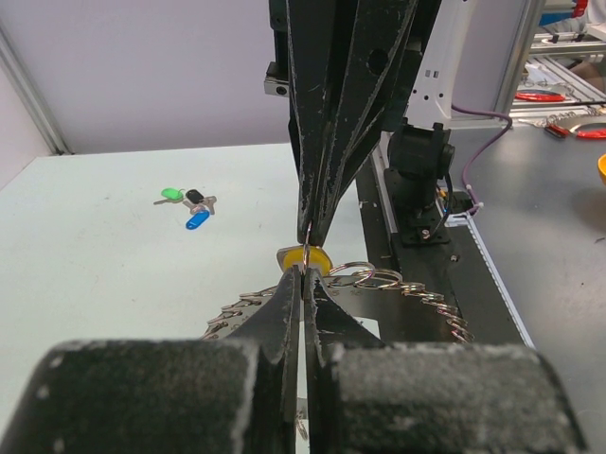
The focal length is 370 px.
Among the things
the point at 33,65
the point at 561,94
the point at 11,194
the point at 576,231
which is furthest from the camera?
the point at 561,94

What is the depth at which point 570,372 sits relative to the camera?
388 millimetres

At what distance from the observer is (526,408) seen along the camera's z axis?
0.102ft

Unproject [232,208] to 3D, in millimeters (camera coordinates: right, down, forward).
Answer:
(-128, -37, 642)

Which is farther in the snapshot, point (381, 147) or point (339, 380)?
point (381, 147)

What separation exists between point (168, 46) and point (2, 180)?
1.408ft

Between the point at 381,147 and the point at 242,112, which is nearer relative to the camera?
the point at 381,147

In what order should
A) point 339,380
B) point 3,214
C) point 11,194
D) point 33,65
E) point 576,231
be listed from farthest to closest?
point 33,65, point 11,194, point 3,214, point 576,231, point 339,380

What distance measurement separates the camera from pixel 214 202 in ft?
2.152

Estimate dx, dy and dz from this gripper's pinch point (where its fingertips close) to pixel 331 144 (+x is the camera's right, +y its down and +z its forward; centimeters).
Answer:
(1.3, -5.4, 0.8)

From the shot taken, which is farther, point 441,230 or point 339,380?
point 441,230

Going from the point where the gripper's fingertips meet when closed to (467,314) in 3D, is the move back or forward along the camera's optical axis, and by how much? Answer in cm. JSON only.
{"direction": "forward", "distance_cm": 29.9}

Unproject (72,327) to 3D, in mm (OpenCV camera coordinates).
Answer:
(-303, 126, 474)

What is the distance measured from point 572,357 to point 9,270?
765 millimetres

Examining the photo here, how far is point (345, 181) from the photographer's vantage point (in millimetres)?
191

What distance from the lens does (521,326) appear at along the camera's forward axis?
0.432 meters

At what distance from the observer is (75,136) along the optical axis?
0.876 meters

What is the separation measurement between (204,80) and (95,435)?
85.3 centimetres

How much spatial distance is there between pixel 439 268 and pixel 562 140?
1.537ft

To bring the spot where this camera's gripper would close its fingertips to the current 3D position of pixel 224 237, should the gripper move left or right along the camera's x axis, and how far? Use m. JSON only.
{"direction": "left", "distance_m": 0.127}

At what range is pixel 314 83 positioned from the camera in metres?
0.149

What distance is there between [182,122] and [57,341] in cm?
55.2

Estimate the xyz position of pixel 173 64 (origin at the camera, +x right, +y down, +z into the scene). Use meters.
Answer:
(-0.276, -0.345, 0.766)

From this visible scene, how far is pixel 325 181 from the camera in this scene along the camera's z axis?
0.161 meters

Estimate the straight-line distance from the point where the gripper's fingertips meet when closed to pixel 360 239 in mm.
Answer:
426

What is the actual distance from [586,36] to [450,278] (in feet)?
4.105

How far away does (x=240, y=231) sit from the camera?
0.595 meters
